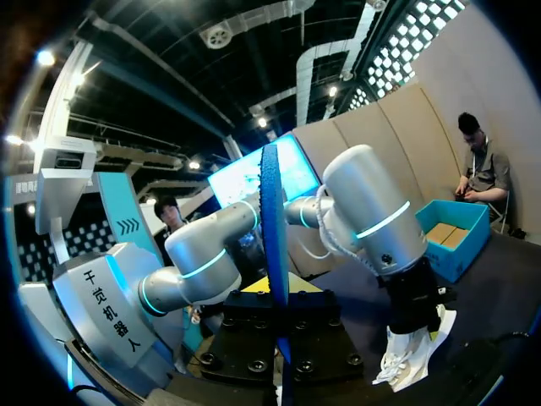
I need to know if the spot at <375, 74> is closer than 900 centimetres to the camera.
Yes.
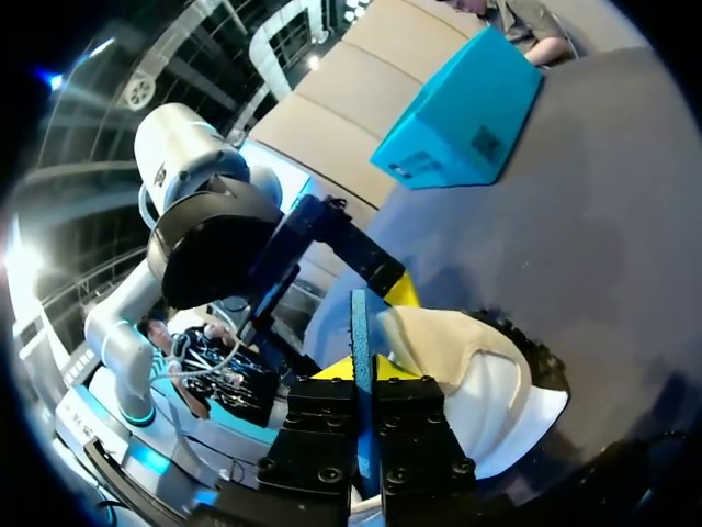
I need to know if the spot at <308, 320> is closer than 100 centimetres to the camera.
No.
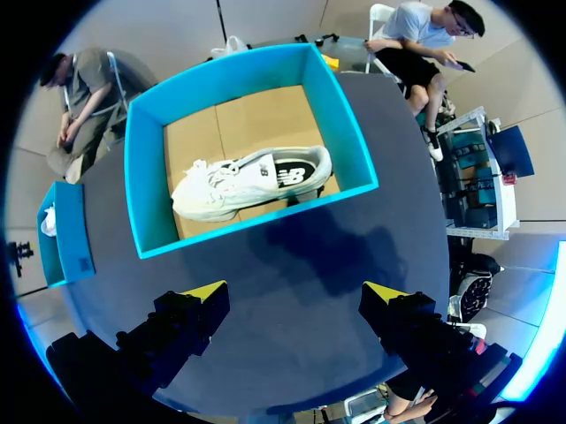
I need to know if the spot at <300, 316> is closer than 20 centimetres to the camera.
No.
